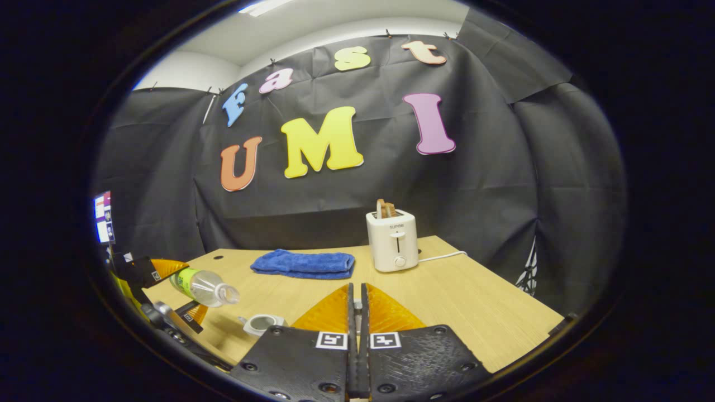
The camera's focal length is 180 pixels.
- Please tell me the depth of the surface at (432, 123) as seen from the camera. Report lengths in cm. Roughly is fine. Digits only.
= 57
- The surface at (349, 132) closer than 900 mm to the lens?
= yes
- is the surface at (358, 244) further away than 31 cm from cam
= yes
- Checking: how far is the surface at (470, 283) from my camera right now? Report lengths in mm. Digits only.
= 302
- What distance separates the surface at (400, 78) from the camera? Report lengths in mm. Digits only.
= 622
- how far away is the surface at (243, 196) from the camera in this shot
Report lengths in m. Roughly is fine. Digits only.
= 0.74
